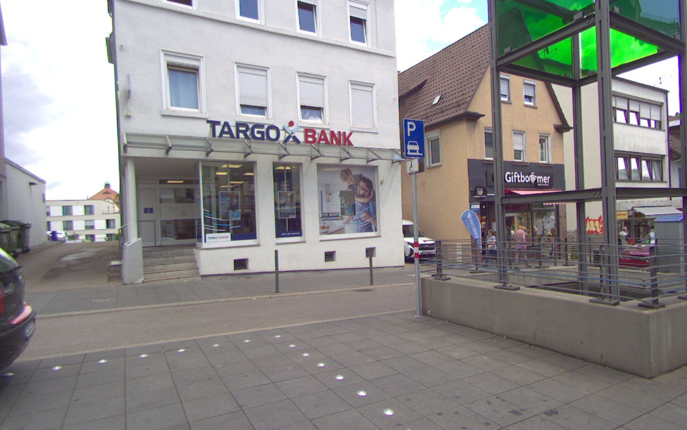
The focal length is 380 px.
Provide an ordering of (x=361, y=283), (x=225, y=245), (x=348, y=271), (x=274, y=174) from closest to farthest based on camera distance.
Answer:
(x=361, y=283), (x=225, y=245), (x=348, y=271), (x=274, y=174)

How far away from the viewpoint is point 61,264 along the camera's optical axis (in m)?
12.8

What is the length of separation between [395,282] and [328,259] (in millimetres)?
3171

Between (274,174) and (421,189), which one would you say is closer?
(274,174)

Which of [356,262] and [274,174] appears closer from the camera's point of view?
[356,262]

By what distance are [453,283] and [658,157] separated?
29.2 metres

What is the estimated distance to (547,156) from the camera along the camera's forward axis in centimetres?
1991

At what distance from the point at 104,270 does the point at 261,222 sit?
4733mm

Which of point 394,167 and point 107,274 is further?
point 394,167

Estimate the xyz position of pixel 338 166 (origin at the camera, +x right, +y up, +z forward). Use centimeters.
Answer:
(-19, 166, 1374)

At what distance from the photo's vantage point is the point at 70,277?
34.4 feet

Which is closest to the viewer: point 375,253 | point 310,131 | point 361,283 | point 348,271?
point 361,283

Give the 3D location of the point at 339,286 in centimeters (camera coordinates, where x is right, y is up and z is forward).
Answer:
(-12, -179, 994)

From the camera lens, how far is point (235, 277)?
11.3 metres

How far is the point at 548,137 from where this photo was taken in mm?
19879

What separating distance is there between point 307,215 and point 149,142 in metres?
5.12

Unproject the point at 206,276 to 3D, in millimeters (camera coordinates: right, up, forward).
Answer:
(-4050, -1738, 11277)

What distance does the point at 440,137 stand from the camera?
18.0 m

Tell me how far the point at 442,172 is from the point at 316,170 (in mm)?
7329

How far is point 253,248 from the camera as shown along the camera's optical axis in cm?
1196

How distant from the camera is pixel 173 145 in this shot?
10.3m

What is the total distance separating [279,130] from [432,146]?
11.4 m

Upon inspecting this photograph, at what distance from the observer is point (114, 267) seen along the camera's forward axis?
453 inches
